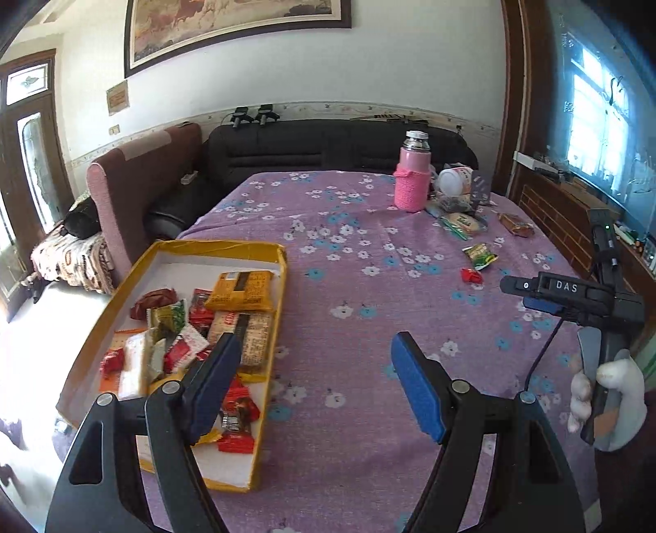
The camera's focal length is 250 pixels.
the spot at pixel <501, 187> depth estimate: 137.3 centimetres
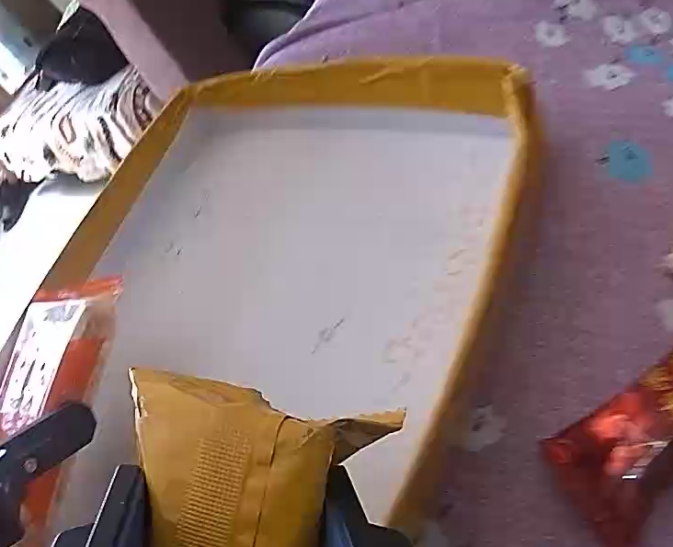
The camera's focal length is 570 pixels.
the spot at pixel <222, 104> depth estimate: 35.1 centimetres
